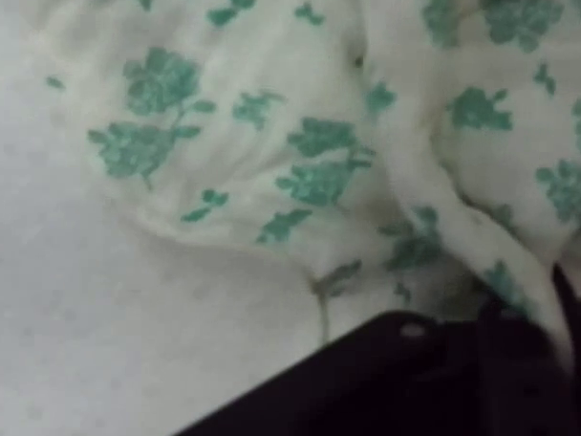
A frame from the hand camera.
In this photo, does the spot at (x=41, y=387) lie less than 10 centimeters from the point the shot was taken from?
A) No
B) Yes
A
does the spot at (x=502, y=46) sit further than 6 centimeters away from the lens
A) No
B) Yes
B
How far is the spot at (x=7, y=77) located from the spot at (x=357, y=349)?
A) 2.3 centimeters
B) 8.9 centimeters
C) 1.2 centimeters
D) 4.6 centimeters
B
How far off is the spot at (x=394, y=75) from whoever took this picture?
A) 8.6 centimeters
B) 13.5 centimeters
B
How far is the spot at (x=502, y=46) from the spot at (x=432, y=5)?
1.8 centimeters.
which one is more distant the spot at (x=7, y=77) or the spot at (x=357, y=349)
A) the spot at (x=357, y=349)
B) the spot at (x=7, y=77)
B
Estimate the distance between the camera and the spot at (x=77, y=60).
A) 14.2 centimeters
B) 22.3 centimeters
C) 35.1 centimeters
A
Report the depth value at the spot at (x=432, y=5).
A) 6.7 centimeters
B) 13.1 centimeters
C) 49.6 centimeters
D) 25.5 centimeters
B
